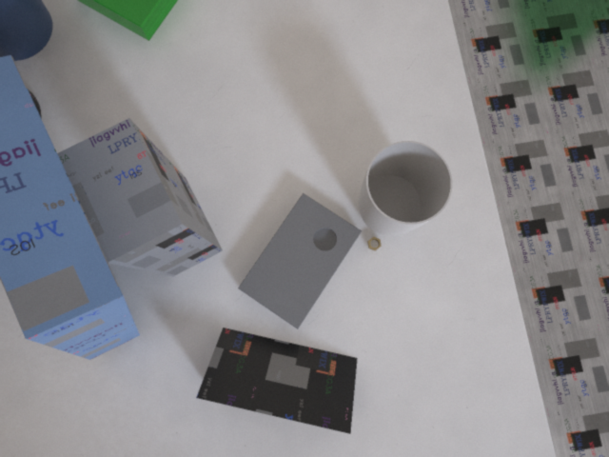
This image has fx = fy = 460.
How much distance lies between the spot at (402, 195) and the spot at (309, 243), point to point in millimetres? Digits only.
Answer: 85
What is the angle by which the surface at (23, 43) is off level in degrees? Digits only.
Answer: 83
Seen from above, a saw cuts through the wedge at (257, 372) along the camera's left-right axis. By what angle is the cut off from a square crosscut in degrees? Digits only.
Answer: 77
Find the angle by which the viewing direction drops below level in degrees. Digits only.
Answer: 81
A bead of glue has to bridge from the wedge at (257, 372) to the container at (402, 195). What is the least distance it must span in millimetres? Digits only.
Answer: 97
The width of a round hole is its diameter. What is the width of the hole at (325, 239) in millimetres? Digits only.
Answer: 18
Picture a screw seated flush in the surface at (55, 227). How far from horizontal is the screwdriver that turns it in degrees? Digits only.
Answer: 71
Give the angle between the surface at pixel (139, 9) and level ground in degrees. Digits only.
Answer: 0
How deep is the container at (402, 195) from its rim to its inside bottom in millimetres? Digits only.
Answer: 68
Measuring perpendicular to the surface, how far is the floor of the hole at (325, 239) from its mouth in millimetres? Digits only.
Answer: 6
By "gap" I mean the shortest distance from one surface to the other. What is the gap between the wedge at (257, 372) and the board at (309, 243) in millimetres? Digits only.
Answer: 12
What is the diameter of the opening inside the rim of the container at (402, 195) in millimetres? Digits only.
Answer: 54
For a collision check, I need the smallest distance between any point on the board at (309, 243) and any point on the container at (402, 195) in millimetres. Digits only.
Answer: 7
